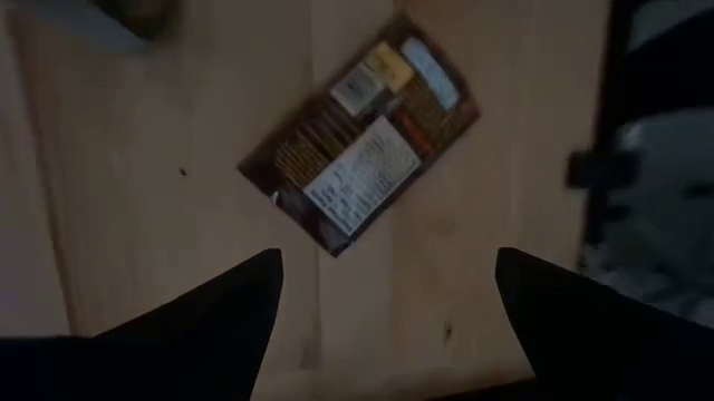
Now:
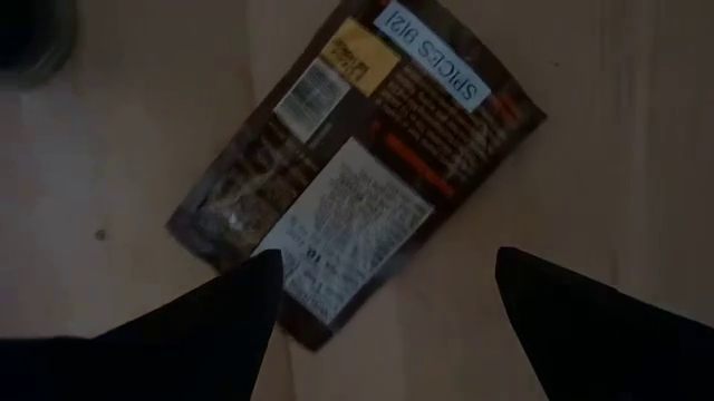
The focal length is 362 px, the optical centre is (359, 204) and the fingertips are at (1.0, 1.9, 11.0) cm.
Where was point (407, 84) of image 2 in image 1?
[417, 87]
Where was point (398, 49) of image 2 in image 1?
[413, 66]
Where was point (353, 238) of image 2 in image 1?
[375, 178]
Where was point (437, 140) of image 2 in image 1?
[429, 122]
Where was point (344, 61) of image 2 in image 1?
[381, 69]
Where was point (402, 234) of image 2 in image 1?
[402, 176]
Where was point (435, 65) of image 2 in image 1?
[433, 78]
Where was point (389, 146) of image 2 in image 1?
[403, 123]
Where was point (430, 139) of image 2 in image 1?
[426, 121]
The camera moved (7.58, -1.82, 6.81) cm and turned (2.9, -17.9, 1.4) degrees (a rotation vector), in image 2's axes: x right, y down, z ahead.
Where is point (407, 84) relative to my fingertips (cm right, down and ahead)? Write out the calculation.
In image 1: (417, 87)
Lens distortion: small
Corrected for the turn = (417, 87) rotated by (-2.9, 17.9, -1.4) degrees = (538, 93)
Parallax in x = 538 − 407 = 131 px
Pixels from centre = 538 − 359 = 179 px
Depth = (focal length × move right − pixels from centre × move ahead) ÷ parallax = (362 × 7.58 − 179 × 6.81) ÷ 131 = (2743.96 − 1218.99) ÷ 131 = 1524.97 ÷ 131 = 11.6 cm
Right of the camera = (x − centre x) × depth ÷ focal length = (407 − 359) × 11.6 ÷ 362 = 1.5 cm
Down from the camera = (y − centre y) × depth ÷ focal length = (84 − 204) × 11.6 ÷ 362 = -3.8 cm
From the fingertips = (right, down, depth) − fingertips = (1.5, -3.8, 11.6) − (1.0, 1.9, 11.0) = (0.5, -5.7, 0.6) cm
Would closing now pinch that exact spot? no
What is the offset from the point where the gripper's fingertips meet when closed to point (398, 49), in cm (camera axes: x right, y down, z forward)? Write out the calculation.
In image 1: (413, 66)
Lens distortion: small
Corrected for the turn = (413, 66) rotated by (-2.9, 17.9, -1.4) degrees = (533, 71)
Parallax in x = 533 − 398 = 135 px
Pixels from centre = 533 − 359 = 174 px
Depth = (focal length × move right − pixels from centre × move ahead) ÷ parallax = (362 × 7.58 − 174 × 6.81) ÷ 135 = (2743.96 − 1184.94) ÷ 135 = 1559.02 ÷ 135 = 11.5 cm
Right of the camera = (x − centre x) × depth ÷ focal length = (398 − 359) × 11.5 ÷ 362 = 1.2 cm
Down from the camera = (y − centre y) × depth ÷ focal length = (49 − 204) × 11.5 ÷ 362 = -4.9 cm
From the fingertips = (right, down, depth) − fingertips = (1.2, -4.9, 11.5) − (1.0, 1.9, 11.0) = (0.2, -6.8, 0.5) cm
Would closing now pinch that exact spot? no
